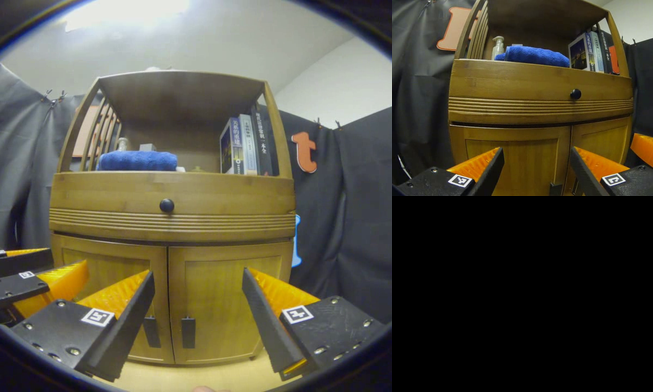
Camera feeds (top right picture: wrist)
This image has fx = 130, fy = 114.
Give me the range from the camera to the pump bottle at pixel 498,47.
Approx. 454mm
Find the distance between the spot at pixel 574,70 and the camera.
Approx. 289mm
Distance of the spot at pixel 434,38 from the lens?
Approx. 457mm
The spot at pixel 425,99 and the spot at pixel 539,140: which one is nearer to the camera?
The spot at pixel 539,140
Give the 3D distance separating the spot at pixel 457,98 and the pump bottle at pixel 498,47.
Approx. 313mm
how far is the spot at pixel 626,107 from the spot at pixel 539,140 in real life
Approx. 294mm
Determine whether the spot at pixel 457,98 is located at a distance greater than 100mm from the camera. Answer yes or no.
Yes
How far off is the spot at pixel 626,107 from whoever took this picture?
Approx. 313mm
